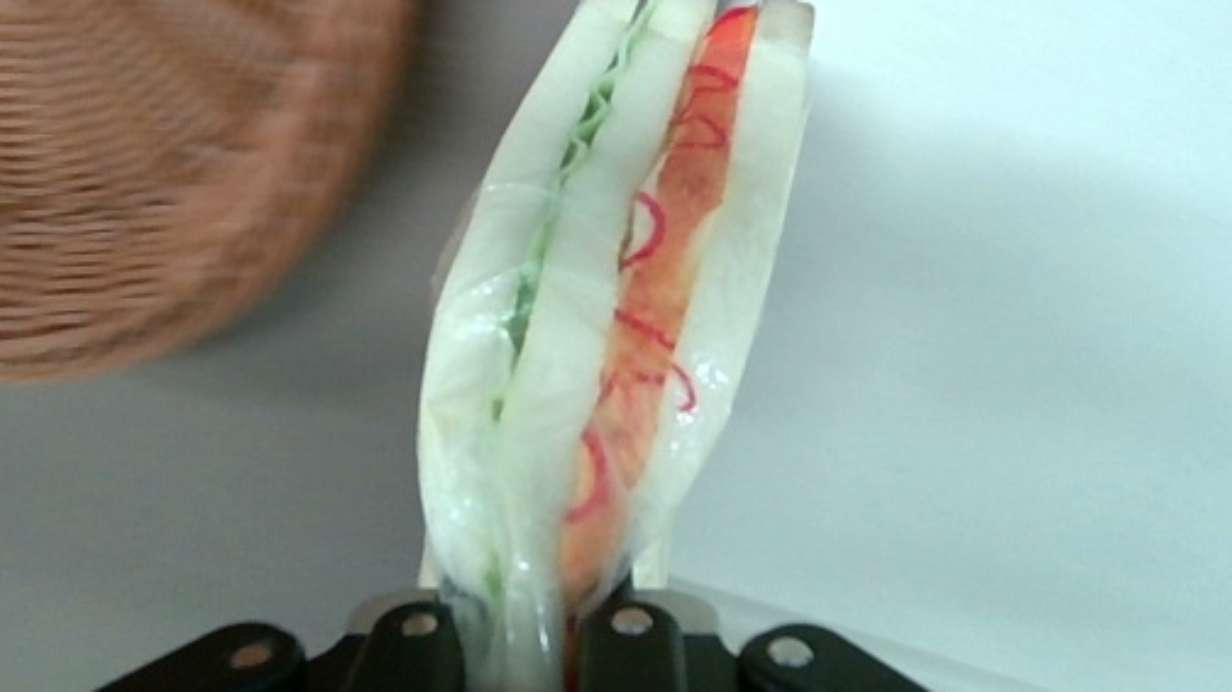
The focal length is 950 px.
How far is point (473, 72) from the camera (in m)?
0.292
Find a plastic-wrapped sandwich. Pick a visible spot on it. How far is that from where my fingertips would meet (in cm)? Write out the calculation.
Where the fingertips would meet: pixel (554, 548), depth: about 16.3 cm
Plastic-wrapped sandwich: pixel (609, 270), depth: about 15.2 cm
Forward = object depth - fingertip depth = 15.2 - 16.3 = -1.1 cm
Right of the fingertips: about 1.0 cm
Down from the fingertips: about -4.8 cm
Total distance = sqrt(forward^2 + right^2 + down^2) = sqrt((-1.1)^2 + 1.0^2 + (-4.8)^2) = 5.0 cm
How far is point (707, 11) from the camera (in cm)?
19.1
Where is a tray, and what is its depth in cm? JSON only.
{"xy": [1062, 446], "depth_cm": 30.7}
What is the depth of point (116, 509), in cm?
36.3
